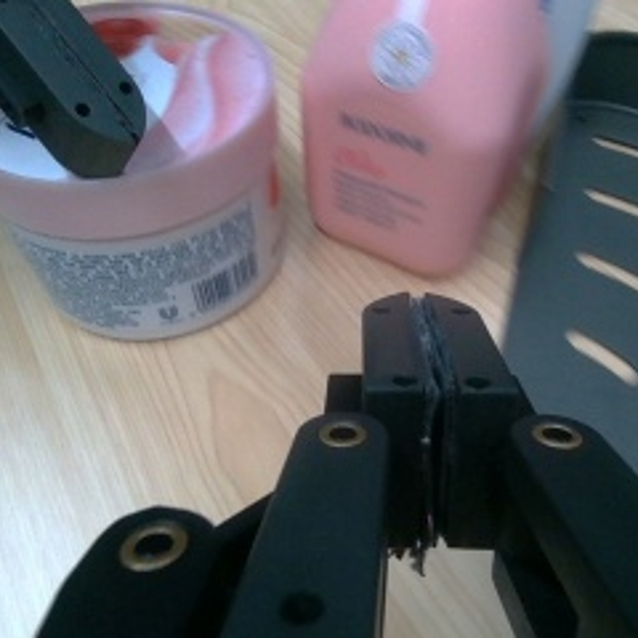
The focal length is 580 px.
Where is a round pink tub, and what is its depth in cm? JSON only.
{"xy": [115, 227], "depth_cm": 15.4}
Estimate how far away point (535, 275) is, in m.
0.221
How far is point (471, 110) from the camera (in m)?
0.160
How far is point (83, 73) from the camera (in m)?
0.135
